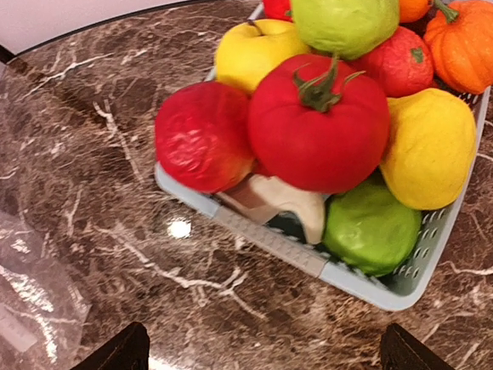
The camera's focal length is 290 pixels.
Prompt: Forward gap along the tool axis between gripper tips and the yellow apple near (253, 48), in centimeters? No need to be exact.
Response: 14 centimeters

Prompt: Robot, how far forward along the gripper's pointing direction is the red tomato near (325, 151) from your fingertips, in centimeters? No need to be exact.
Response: 6 centimeters

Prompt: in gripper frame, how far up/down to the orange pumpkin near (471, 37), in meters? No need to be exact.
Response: 0.12 meters up

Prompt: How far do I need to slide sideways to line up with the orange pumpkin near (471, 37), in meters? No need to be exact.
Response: 0.14 meters to the right

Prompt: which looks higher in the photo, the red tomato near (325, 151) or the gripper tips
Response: the red tomato near (325, 151)

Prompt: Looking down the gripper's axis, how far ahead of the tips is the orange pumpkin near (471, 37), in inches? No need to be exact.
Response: 4 inches

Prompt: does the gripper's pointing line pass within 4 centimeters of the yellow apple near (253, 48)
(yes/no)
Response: no

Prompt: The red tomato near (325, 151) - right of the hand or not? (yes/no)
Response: yes

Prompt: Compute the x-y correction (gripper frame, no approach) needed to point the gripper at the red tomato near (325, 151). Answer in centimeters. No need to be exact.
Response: 3 centimeters to the right; 5 centimeters up

